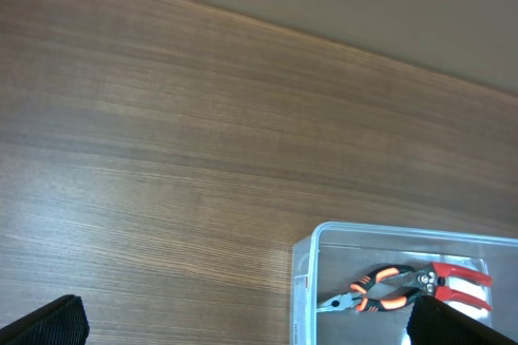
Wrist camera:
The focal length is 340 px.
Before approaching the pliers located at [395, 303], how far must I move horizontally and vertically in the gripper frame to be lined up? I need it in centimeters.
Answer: Right: 17.9 cm / down: 24.2 cm
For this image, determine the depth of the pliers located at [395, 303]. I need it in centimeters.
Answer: ~42.6 cm
